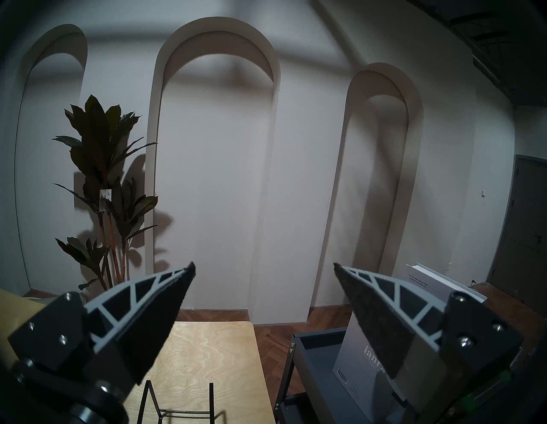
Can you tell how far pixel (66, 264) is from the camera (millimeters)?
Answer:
1404
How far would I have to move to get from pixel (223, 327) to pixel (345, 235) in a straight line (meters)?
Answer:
1.516
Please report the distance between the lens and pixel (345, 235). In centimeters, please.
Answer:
186.8
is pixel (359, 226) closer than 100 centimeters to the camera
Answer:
no
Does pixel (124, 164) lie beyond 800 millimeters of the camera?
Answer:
yes
